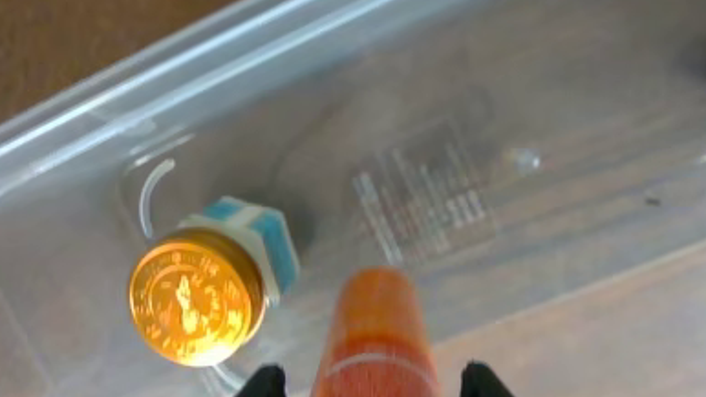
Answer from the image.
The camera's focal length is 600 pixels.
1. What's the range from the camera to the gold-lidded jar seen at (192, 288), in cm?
16.9 centimeters
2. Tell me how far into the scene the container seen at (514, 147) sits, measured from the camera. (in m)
0.211 meters
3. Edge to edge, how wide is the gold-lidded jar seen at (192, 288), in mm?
40 millimeters
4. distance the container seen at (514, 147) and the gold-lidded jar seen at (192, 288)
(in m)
0.118 meters
